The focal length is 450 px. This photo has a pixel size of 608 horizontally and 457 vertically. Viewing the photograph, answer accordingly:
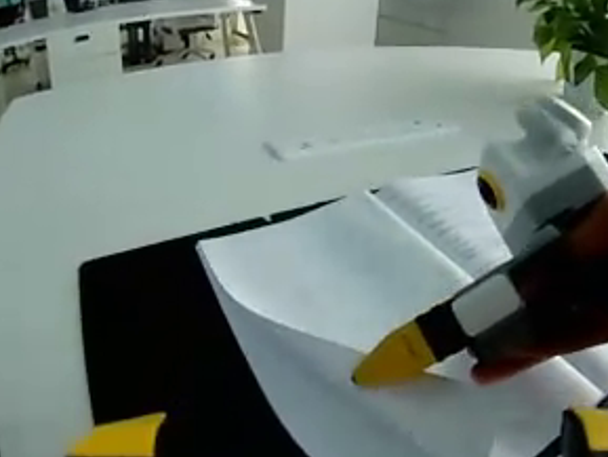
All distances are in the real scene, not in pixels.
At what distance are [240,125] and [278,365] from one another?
1.452 ft

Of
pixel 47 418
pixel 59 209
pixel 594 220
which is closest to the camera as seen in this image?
pixel 594 220

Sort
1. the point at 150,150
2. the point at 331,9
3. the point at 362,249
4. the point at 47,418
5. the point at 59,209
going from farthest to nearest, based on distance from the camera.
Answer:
the point at 331,9
the point at 150,150
the point at 59,209
the point at 362,249
the point at 47,418

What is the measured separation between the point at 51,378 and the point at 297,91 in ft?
2.146

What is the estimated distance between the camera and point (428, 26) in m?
3.244

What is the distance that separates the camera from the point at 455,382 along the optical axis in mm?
260

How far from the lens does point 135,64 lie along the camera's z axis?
4.011 meters

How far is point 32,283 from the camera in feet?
1.132

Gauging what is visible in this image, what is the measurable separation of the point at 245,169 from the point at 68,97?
22.00 inches

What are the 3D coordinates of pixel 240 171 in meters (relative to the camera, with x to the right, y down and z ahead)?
(-0.075, -0.066, 0.516)

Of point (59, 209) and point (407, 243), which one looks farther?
point (59, 209)

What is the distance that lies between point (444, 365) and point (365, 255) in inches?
5.01

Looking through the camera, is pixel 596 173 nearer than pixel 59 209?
Yes

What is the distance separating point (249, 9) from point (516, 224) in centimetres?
242.8

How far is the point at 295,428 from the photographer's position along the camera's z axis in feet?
0.791

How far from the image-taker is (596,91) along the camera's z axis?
71.8 cm

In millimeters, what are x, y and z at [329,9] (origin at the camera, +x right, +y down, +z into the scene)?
(136, -1487, 2766)

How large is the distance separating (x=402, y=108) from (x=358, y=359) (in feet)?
1.778

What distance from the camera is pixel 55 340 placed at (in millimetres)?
294

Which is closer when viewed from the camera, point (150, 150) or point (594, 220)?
point (594, 220)

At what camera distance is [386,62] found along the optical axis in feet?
3.329

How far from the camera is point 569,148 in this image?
0.212 meters

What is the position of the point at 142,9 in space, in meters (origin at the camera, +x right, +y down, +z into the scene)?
(-1.023, -1.297, 2.335)
